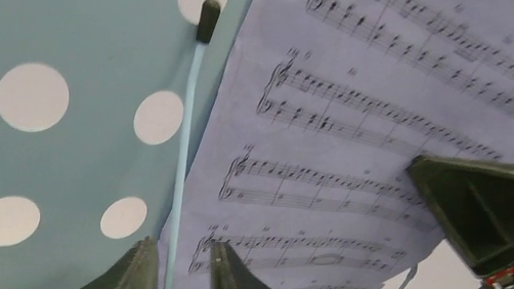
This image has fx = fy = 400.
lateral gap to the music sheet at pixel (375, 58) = 0.079 m right
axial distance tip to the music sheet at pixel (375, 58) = 0.071 m
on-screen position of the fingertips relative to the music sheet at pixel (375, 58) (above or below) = below
